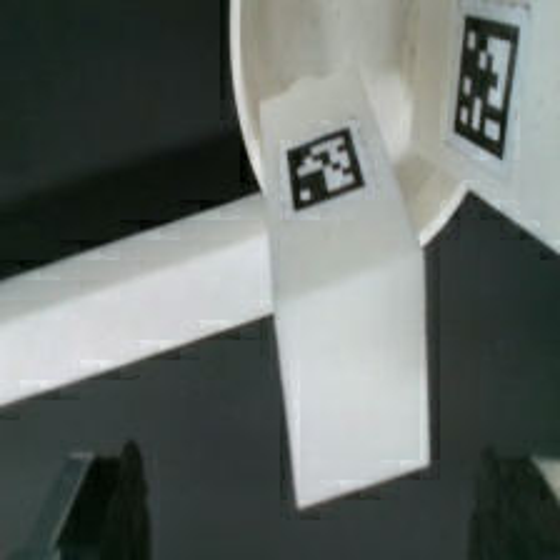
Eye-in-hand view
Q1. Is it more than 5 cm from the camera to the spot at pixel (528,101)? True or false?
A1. True.

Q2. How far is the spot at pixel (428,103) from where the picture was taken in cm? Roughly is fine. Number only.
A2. 14

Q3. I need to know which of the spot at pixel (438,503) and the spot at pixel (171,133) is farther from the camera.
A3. spot at pixel (438,503)

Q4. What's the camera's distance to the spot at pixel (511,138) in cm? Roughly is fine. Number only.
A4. 11

